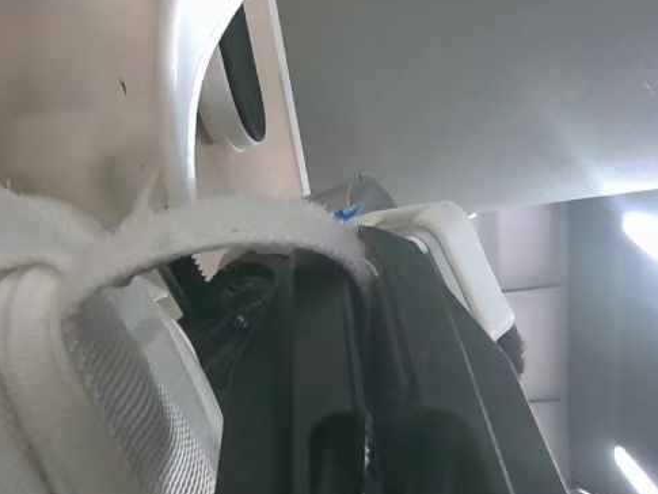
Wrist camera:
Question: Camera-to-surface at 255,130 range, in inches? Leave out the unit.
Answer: 14.3

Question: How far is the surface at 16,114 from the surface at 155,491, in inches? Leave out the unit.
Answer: 5.3

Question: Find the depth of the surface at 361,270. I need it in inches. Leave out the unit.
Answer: 2.8

